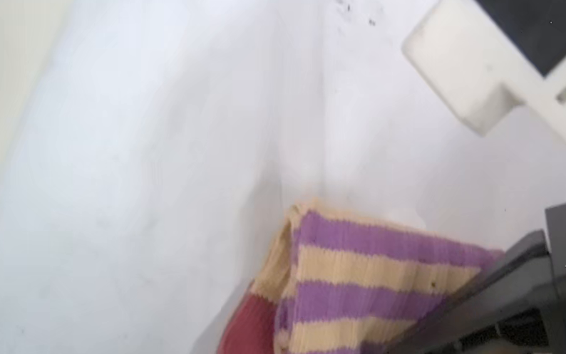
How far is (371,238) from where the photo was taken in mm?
159

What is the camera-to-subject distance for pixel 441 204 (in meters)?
0.212

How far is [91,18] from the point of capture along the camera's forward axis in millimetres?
210

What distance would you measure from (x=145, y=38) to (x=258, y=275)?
0.101m

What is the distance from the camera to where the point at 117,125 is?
19.5 cm

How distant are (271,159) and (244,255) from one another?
4.0 centimetres

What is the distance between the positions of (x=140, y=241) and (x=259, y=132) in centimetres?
6.2

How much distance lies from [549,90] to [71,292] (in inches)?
6.07

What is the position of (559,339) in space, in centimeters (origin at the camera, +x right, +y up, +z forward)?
(6.9, -3.8, 10.6)

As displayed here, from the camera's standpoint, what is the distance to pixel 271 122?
21.0cm

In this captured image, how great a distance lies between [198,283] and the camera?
177mm

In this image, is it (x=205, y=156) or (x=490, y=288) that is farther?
(x=205, y=156)

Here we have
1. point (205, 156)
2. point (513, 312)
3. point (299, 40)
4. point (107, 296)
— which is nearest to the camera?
point (513, 312)

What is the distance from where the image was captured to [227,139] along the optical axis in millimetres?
202

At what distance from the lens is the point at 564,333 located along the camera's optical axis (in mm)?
106

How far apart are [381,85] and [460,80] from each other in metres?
0.116

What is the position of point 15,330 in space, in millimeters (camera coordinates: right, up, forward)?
(-81, -46, 161)

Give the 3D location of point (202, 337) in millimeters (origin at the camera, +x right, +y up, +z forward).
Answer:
(-27, -53, 170)

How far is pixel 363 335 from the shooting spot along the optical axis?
159 millimetres

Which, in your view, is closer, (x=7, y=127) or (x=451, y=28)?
(x=451, y=28)

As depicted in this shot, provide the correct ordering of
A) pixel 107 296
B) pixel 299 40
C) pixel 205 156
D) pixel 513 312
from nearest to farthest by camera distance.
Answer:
pixel 513 312 < pixel 107 296 < pixel 205 156 < pixel 299 40

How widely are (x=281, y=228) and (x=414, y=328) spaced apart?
0.199 feet

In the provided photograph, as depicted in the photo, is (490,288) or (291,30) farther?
(291,30)
